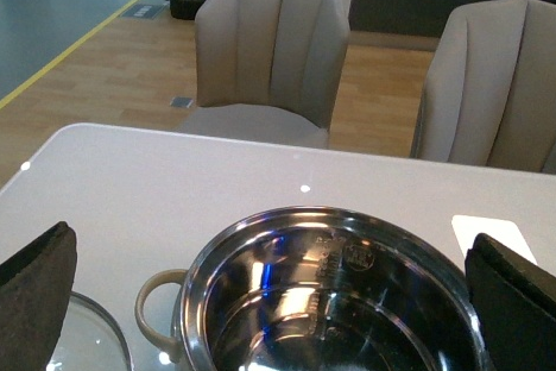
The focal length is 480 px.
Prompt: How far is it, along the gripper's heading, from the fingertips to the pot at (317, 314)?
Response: 9.1 in

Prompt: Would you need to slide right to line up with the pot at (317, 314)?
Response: yes

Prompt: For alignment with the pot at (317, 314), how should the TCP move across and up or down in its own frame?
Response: right: 3.1 in and down: 11.7 in

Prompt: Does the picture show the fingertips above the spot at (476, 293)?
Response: yes

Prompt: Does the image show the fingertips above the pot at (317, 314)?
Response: yes

